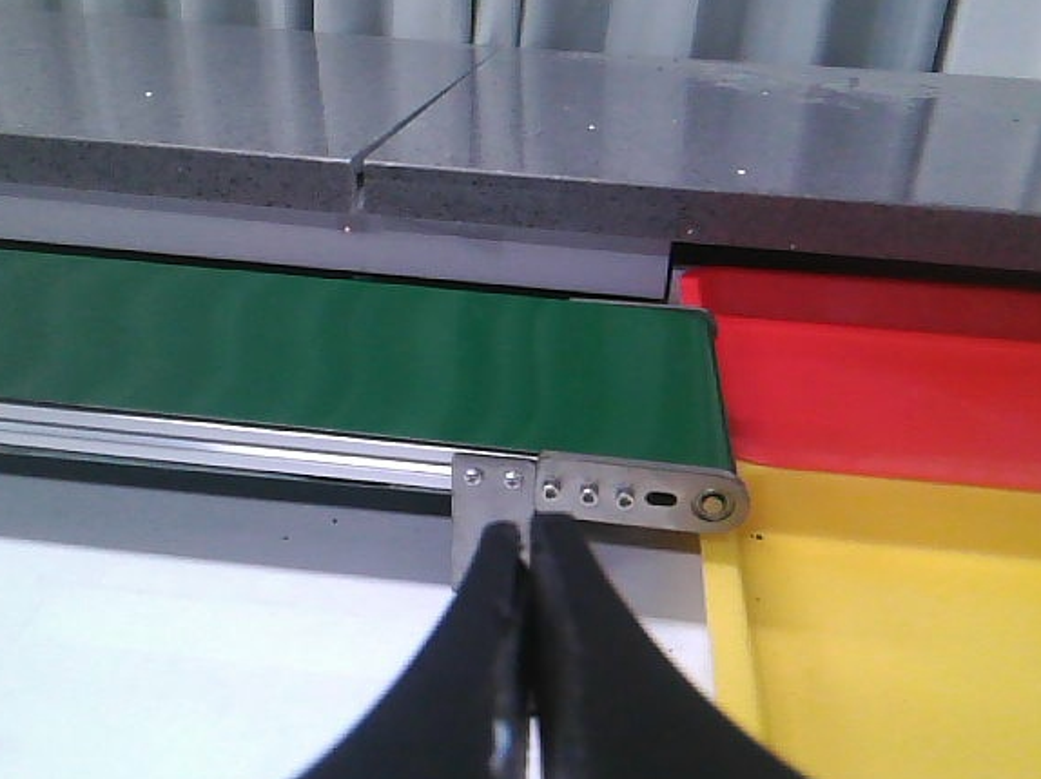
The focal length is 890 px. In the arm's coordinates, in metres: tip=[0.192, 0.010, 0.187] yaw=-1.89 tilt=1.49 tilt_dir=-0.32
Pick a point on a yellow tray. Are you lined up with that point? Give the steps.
Yellow tray: at (911, 629)
Where the gripper would land if lowered vertically: below the image
Error right in the image ≈ 0.152 m
Error up in the image ≈ 0.186 m
Image right, in the arm's axes = (cos(yaw), sin(yaw)) = (cos(-1.89), sin(-1.89)) = (-0.314, -0.949)
Image up, in the arm's axes = (-sin(yaw), cos(yaw)) = (0.949, -0.314)
Move = error right × image right + error up × image up = 0.152 × (-0.314, -0.949) + 0.186 × (0.949, -0.314) = (0.129, -0.203) m
New position = tip + move = (0.192, 0.010) + (0.129, -0.203) = (0.321, -0.193) m
Length of the move = √(0.129² + (-0.203)²) = 0.241 m
Lined up (within 0.02 m)? 0.241 ≥ 0.02, so no
